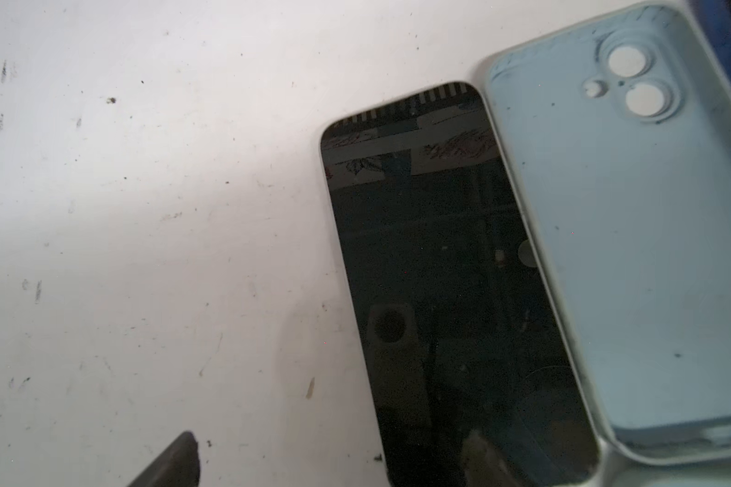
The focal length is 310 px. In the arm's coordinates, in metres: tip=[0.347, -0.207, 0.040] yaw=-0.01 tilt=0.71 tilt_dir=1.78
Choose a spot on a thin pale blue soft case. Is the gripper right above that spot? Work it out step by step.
Thin pale blue soft case: pixel (645, 196)
Spot straight below the gripper: (340, 423)
Error right in the picture ≈ 0.119 m
Error up in the picture ≈ 0.079 m
Picture right, in the arm's axes = (cos(yaw), sin(yaw)) = (cos(-0.01), sin(-0.01)) = (1.000, -0.010)
Picture up, in the arm's axes = (-sin(yaw), cos(yaw)) = (0.010, 1.000)
Move = error right · picture right + error up · picture up = 0.119 · (1.000, -0.010) + 0.079 · (0.010, 1.000) = (0.120, 0.078) m
Goal = tip + move = (0.347, -0.207) + (0.120, 0.078) = (0.467, -0.129) m
Distance to move = √(0.120² + 0.078²) = 0.143 m
Lined up (within 0.02 m)? 0.143 ≥ 0.02, so no
